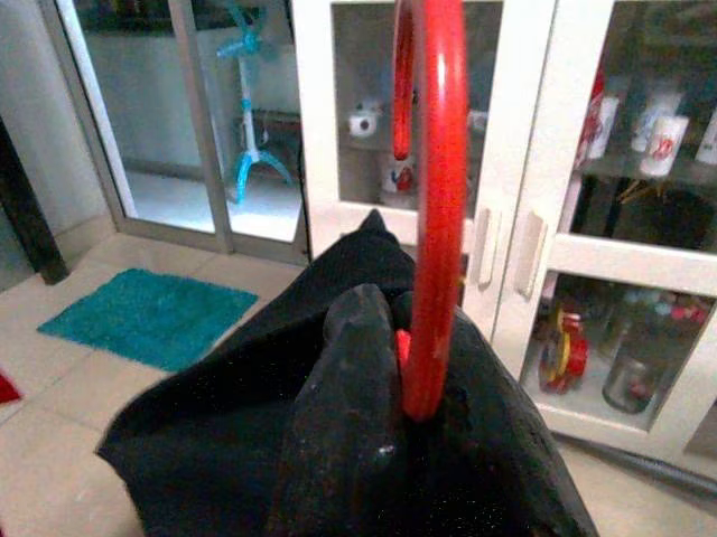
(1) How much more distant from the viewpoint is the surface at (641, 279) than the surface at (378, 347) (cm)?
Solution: 57.5 cm
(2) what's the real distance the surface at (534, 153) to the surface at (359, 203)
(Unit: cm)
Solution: 29.3 cm
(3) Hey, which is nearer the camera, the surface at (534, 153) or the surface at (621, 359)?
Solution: the surface at (534, 153)
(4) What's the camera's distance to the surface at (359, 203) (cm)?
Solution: 77.5 cm
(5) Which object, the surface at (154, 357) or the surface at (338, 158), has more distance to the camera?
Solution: the surface at (154, 357)
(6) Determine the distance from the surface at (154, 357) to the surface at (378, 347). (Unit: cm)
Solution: 112.7 cm
